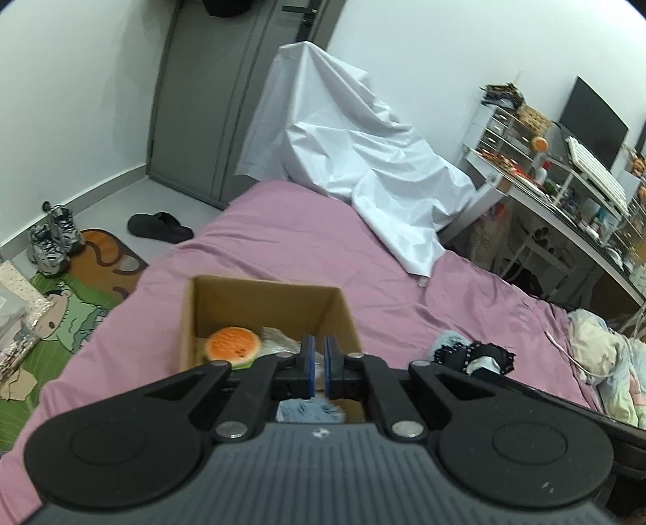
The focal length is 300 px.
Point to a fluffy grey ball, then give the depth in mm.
I can't tell, because I don't see any fluffy grey ball.
